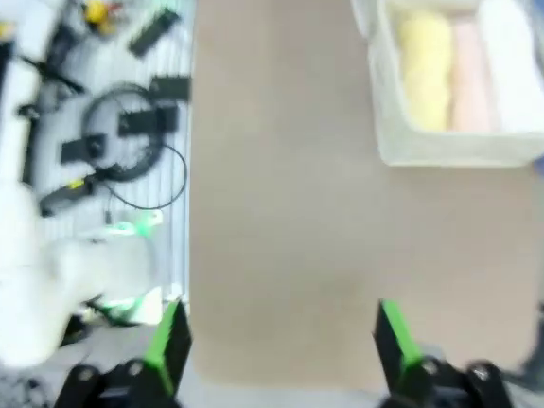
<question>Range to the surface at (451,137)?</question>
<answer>37.3 cm</answer>
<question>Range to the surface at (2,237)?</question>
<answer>32.3 cm</answer>
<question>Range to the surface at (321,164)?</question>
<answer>52.5 cm</answer>
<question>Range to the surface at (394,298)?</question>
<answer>48.9 cm</answer>
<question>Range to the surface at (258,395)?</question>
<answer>136.7 cm</answer>
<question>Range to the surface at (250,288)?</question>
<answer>52.1 cm</answer>
